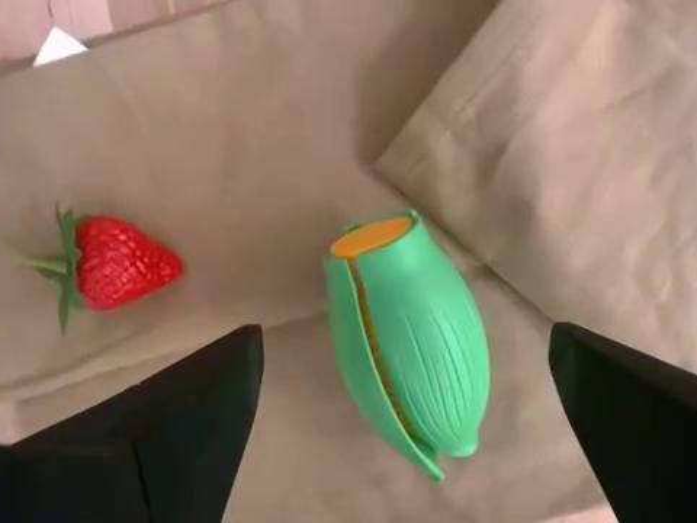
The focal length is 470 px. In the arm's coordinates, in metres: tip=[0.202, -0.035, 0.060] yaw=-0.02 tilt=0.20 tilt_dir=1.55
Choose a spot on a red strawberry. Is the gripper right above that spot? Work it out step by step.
Red strawberry: at (115, 266)
Where the gripper would land: (404, 313)
Error right in the picture ≈ -0.093 m
Error up in the picture ≈ 0.009 m
Picture right, in the arm's axes = (cos(yaw), sin(yaw)) = (cos(-0.02), sin(-0.02)) = (1.000, -0.020)
Picture up, in the arm's axes = (-sin(yaw), cos(yaw)) = (0.020, 1.000)
Move = error right × picture right + error up × picture up = -0.093 × (1.000, -0.020) + 0.009 × (0.020, 1.000) = (-0.093, 0.011) m
Goal = tip + move = (0.202, -0.035) + (-0.093, 0.011) = (0.109, -0.024) m
Distance to move = √((-0.093)² + 0.011²) = 0.094 m
Lined up (within 0.02 m)? 0.094 ≥ 0.02, so no
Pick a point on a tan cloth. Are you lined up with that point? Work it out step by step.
Tan cloth: at (617, 180)
Where the gripper would land: (404, 313)
Error right in the picture ≈ 0.083 m
Error up in the picture ≈ 0.038 m
Picture right, in the arm's axes = (cos(yaw), sin(yaw)) = (cos(-0.02), sin(-0.02)) = (1.000, -0.020)
Picture up, in the arm's axes = (-sin(yaw), cos(yaw)) = (0.020, 1.000)
Move = error right × picture right + error up × picture up = 0.083 × (1.000, -0.020) + 0.038 × (0.020, 1.000) = (0.084, 0.036) m
Goal = tip + move = (0.202, -0.035) + (0.084, 0.036) = (0.286, 0.001) m
Distance to move = √(0.084² + 0.036²) = 0.091 m
Lined up (within 0.02 m)? 0.091 ≥ 0.02, so no
